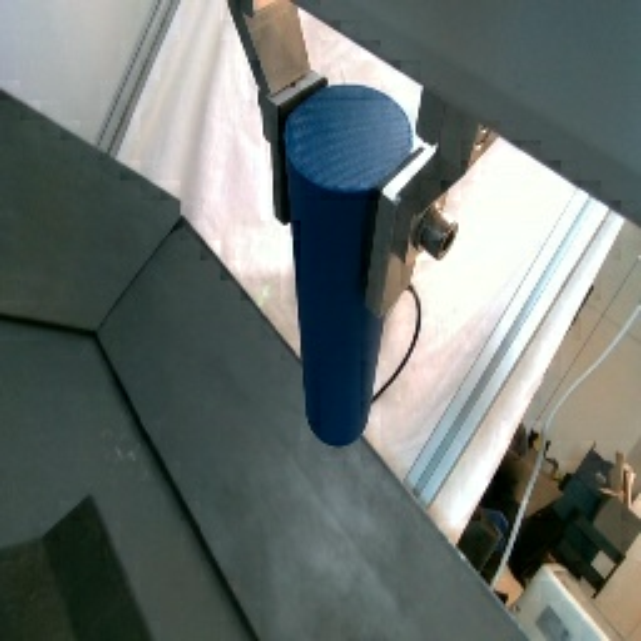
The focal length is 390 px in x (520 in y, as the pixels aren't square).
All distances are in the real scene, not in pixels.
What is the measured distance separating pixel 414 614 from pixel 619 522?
398.4 cm

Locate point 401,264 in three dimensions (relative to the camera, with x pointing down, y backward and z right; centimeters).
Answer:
(-1.4, -12.5, 2.8)

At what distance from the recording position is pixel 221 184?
0.786m

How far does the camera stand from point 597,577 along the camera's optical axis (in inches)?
128.25

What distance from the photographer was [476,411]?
0.487 metres

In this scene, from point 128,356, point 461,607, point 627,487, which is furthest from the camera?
point 627,487

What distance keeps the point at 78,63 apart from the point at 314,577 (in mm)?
959

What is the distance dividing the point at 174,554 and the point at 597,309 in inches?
183.24

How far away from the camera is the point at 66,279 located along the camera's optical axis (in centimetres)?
52.3

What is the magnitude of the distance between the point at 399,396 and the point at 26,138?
55.6 centimetres

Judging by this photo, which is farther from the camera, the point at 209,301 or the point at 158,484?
the point at 209,301

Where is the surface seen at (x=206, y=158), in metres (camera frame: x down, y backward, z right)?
(-0.254, -0.806, -0.219)

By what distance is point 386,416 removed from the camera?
0.576m

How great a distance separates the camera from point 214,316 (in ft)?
1.906

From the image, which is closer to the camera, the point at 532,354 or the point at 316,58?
the point at 532,354

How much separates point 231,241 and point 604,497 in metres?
4.127

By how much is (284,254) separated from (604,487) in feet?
13.699

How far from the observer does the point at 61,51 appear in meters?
0.854

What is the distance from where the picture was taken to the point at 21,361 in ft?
1.434

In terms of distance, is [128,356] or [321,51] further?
[321,51]

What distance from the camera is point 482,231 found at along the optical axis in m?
0.554

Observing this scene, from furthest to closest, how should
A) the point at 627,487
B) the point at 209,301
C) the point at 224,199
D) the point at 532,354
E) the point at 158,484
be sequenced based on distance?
1. the point at 627,487
2. the point at 224,199
3. the point at 209,301
4. the point at 532,354
5. the point at 158,484

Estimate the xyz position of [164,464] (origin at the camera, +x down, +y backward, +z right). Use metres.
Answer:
(0.125, -0.460, -0.175)
